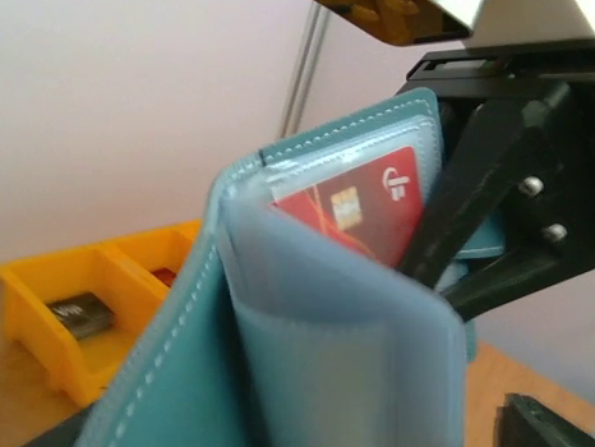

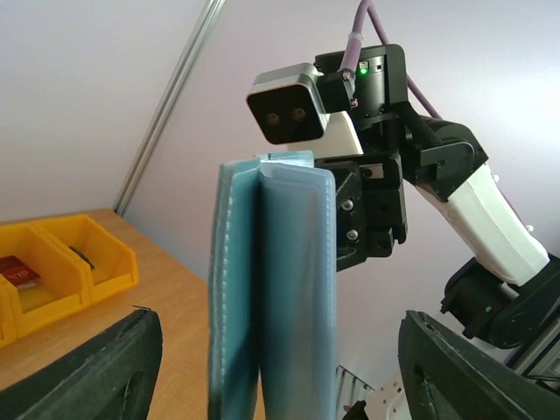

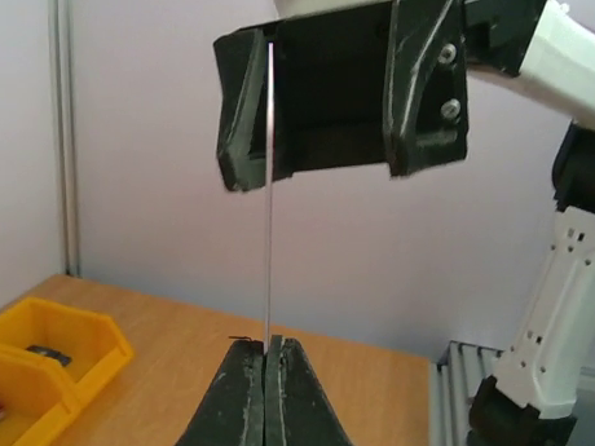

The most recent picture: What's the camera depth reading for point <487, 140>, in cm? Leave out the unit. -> 75.0
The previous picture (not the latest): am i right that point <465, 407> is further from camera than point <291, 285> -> no
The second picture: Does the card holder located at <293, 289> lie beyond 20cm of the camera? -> no
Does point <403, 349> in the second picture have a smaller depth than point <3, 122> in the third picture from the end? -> yes
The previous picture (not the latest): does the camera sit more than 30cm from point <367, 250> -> no
